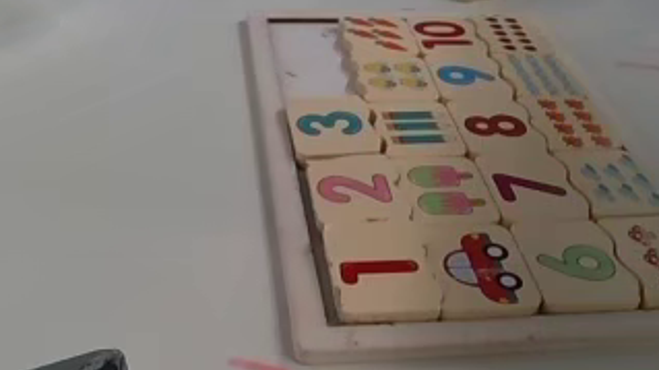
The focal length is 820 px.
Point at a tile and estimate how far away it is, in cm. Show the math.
Pixel: (381, 280)
Edges: (328, 274), (429, 270)
Apparent size = √((429 − 328)² + (274 − 270)²) = 101 px
True size ≈ 2.7 cm
Distance = focal length × true size / apparent size = 820 × 2.7 / 101 = 21.9 cm
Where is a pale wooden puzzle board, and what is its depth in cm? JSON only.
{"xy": [294, 46], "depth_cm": 32.6}
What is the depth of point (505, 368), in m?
0.199
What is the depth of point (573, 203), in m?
0.248
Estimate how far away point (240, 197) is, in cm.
24.4
